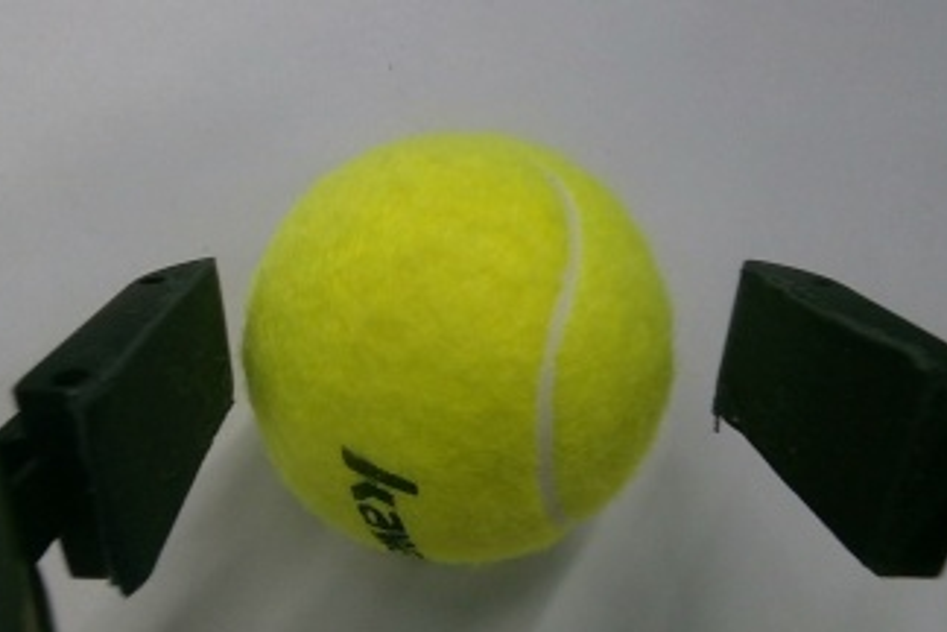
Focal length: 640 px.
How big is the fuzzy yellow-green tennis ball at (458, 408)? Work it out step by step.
Actual span ≈ 5.6 cm
Edge pixels: (458, 133), (458, 563)
Apparent span = 563 − 133 = 430 px
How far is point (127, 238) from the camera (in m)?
0.138
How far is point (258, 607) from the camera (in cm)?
11.2
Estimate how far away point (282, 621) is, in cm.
11.2
